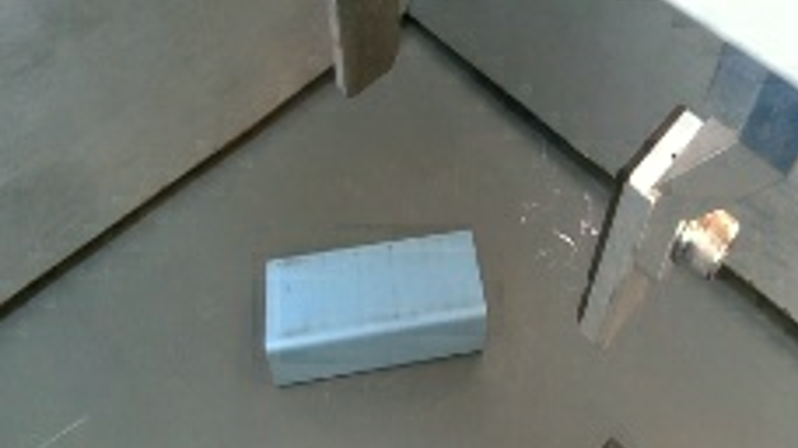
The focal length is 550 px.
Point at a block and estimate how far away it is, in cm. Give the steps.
Pixel: (337, 313)
Edge pixels: (269, 324), (480, 290)
Size in the image = sqrt((480 - 269)^2 + (324 - 290)^2) = 214 px
Real size: about 9.6 cm
Depth = focal length * real size / size in the image = 550 * 9.6 / 214 = 24.7 cm
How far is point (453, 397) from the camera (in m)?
0.259
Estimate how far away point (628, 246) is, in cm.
11.4
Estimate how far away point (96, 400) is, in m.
0.257
